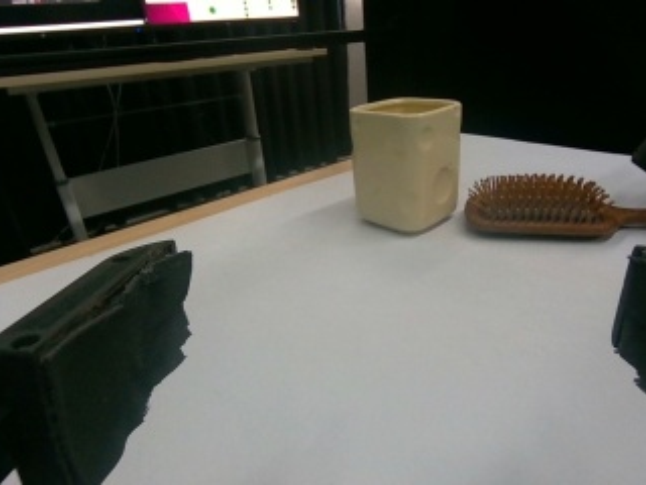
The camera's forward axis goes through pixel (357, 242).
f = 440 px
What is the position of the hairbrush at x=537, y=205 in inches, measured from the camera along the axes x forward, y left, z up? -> (14.7, -6.1, 1.3)
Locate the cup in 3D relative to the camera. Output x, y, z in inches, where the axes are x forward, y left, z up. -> (14.1, -1.6, 3.7)
